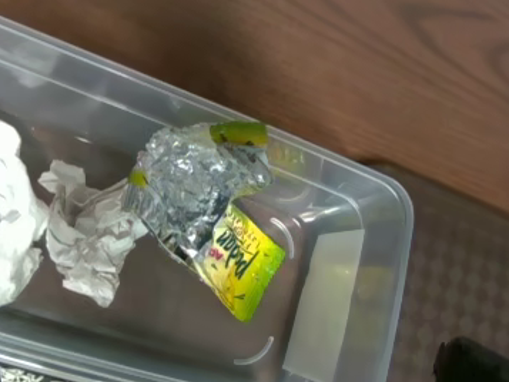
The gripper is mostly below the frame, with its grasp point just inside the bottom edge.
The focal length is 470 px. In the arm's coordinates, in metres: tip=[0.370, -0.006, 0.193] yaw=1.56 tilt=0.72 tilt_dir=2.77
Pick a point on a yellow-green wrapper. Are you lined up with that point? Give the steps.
Yellow-green wrapper: at (240, 260)
Going straight down, the gripper lands at: (112, 320)
Gap right in the image: about 0.077 m
Gap up in the image: about 0.039 m
Image right, in the arm's axes = (cos(yaw), sin(yaw)) = (cos(1.56), sin(1.56)) = (0.011, 1.000)
Image up, in the arm's axes = (-sin(yaw), cos(yaw)) = (-1.000, 0.011)
Move = gap right * image right + gap up * image up = 0.077 * (0.011, 1.000) + 0.039 * (-1.000, 0.011) = (-0.038, 0.077) m
New position = tip + move = (0.370, -0.006) + (-0.038, 0.077) = (0.332, 0.071) m
Length of the move = sqrt((-0.038)^2 + 0.077^2) = 0.086 m
Lined up (within 0.02 m)? 0.086 >= 0.02, so no
